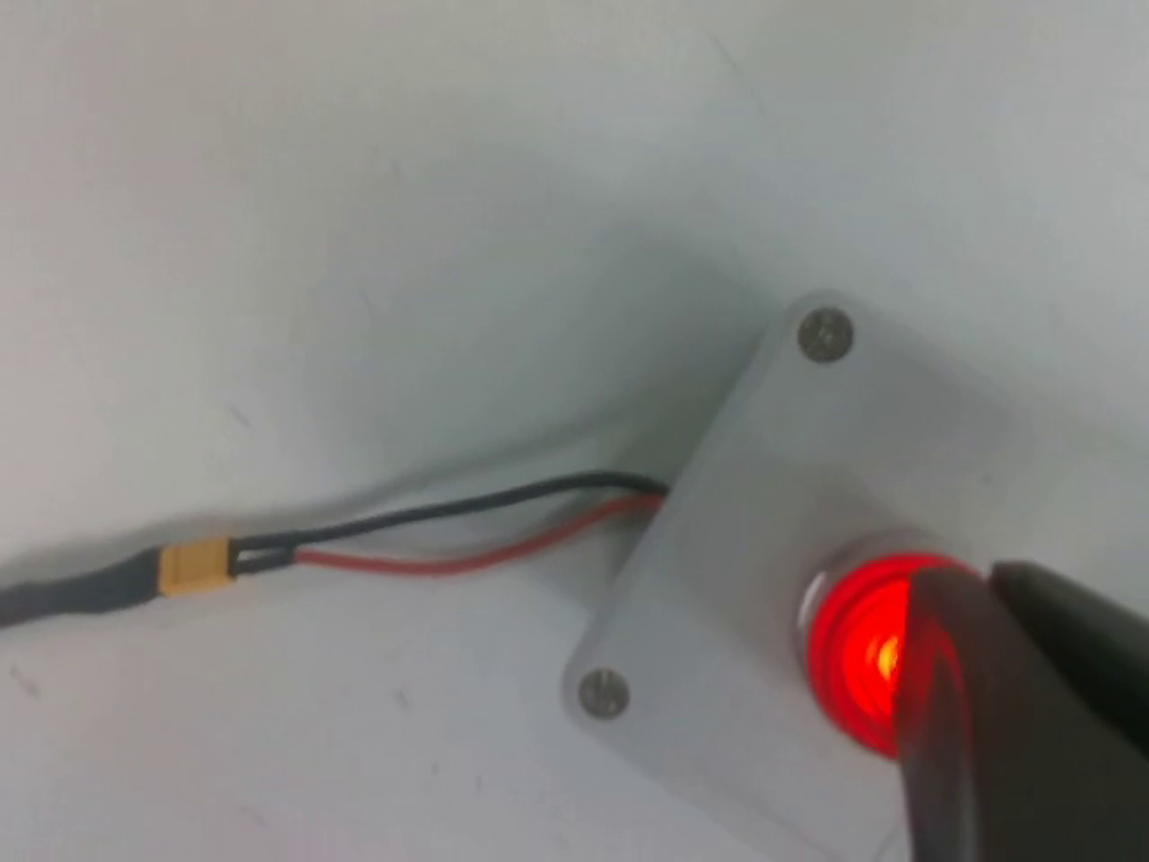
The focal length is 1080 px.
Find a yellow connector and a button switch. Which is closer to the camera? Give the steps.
Yellow connector: at (196, 566), depth ~ 23.4 cm
Button switch: at (860, 654), depth ~ 13.6 cm
Depths: 13.6 < 23.4
Answer: button switch
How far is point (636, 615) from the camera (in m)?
0.160
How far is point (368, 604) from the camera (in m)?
0.235
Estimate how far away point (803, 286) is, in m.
0.218
